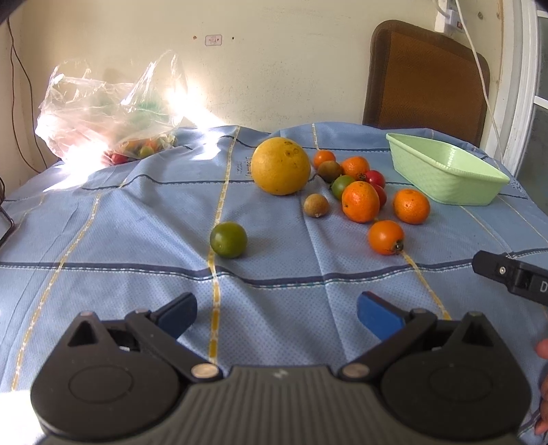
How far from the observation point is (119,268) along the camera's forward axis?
0.173 meters

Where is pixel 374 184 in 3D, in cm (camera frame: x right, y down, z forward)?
(10.0, -5.4, 25.5)

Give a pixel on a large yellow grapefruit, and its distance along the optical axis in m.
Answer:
(281,166), 0.241 m

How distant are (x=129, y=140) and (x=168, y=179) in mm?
123

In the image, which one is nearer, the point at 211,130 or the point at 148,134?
the point at 148,134

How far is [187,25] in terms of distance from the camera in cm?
34.9

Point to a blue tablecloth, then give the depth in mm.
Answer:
(137, 212), 213 mm

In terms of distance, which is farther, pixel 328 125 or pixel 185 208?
pixel 328 125

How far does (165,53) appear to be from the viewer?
27.9 centimetres

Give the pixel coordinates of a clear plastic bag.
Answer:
[106,110]

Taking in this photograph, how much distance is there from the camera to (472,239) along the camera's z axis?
22.1 centimetres

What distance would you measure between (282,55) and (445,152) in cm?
36.3

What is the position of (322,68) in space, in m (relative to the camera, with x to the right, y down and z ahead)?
(0.086, -0.336, 0.432)

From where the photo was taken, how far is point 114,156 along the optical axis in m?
0.346

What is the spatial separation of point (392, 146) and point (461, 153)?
158 mm

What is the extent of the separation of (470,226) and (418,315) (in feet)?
0.774

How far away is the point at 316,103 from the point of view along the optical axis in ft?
1.574

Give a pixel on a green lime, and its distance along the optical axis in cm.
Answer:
(228, 239), 17.9 cm

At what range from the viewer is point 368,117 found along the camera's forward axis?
0.484 metres

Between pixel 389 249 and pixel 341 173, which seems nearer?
pixel 389 249

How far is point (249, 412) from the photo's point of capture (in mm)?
44
